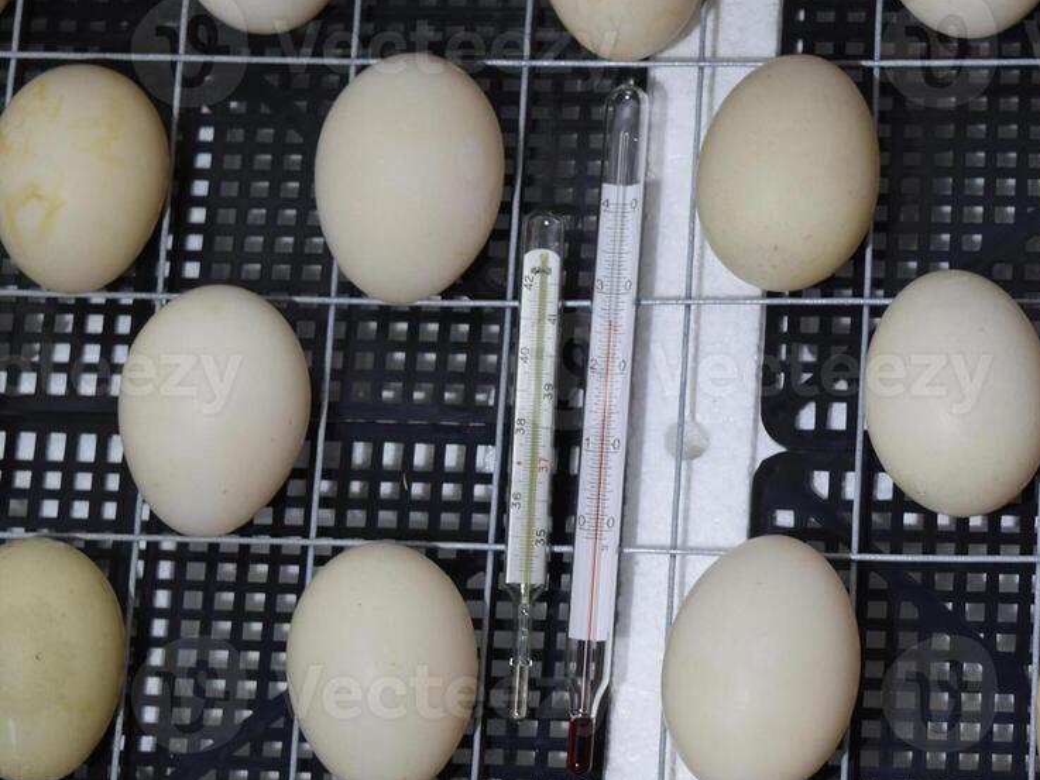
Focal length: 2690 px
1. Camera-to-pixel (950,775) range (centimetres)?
65.7 centimetres
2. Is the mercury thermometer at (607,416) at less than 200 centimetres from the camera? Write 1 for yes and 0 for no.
1
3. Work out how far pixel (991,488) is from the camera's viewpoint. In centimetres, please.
64.1 centimetres
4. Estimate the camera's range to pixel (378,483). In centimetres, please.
68.1 centimetres
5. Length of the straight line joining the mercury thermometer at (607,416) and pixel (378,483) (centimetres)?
6.2 centimetres
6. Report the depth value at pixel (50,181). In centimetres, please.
66.9 centimetres
